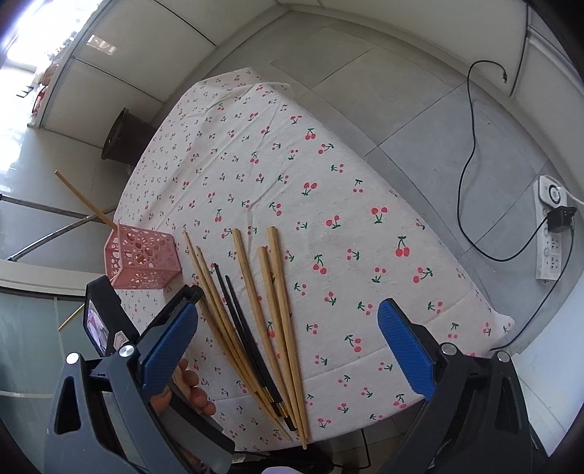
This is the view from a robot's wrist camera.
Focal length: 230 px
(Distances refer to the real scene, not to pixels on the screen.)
A straight line from the spot at <373, 290> to the spot at <463, 342> would be 10 cm long.
The depth at the spot at <191, 152> is 33 cm.
The distance between the lens and the spot at <463, 342> is 13 cm.
The range from the camera to the spot at <136, 332> is 16 cm.
